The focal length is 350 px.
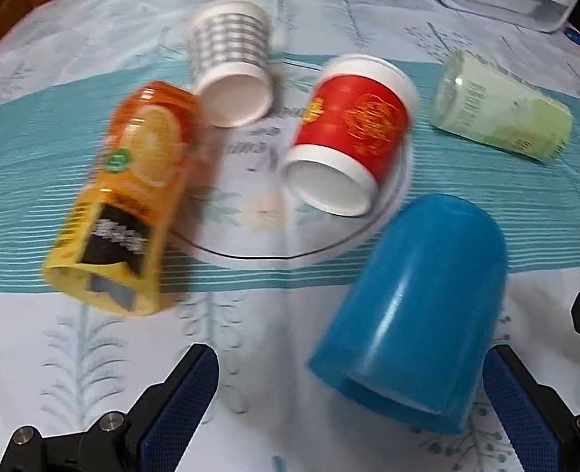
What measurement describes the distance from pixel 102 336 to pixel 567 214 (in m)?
0.335

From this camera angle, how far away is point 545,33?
402 millimetres

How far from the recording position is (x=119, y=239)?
14.4cm

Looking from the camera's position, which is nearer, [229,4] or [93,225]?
[93,225]

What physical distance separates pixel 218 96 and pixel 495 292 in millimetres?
202

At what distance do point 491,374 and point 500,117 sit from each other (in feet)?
0.621

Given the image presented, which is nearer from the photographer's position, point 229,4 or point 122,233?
point 122,233

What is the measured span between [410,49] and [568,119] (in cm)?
18.1

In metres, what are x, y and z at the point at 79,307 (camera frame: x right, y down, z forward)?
(-0.128, 0.040, 0.182)

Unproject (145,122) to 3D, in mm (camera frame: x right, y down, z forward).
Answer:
(-78, -60, 171)

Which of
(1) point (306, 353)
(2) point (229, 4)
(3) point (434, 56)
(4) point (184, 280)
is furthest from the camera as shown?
(3) point (434, 56)

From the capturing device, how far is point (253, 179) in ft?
0.738

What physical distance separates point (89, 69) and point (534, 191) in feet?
1.440

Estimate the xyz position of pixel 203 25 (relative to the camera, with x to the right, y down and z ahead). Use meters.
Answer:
(-0.070, -0.155, 0.224)

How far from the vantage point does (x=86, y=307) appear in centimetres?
18.2

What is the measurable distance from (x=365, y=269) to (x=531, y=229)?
0.489 ft

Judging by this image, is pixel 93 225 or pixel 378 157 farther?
pixel 378 157

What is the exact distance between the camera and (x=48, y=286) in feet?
0.616

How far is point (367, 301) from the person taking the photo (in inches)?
5.30

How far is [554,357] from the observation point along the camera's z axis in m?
0.162

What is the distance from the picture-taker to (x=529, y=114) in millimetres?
199

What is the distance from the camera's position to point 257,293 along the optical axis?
0.187 metres

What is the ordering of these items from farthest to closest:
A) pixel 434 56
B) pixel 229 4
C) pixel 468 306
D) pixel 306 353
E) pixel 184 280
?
1. pixel 434 56
2. pixel 229 4
3. pixel 184 280
4. pixel 306 353
5. pixel 468 306
